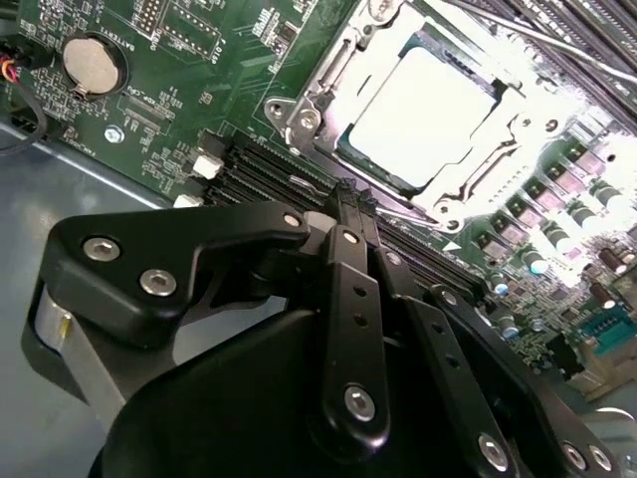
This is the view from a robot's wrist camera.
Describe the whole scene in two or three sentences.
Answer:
A black robotic gripper with several jointed fingers reaches over a green computer motherboard. The board has a brightly lit processor socket, dark memory slots, a round coin battery and many small components. A plain grey surface shows at the left.
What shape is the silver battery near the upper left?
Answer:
It is round and flat, like a coin.
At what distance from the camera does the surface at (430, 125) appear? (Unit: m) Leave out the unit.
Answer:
0.150
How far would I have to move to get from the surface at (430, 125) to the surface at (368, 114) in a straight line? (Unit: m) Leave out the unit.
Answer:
0.024
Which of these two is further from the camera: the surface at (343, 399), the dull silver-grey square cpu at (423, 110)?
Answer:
dull silver-grey square cpu at (423, 110)
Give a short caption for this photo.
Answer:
Robot gripper working over a computer motherboard
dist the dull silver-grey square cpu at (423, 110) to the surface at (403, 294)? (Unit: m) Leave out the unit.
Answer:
0.076
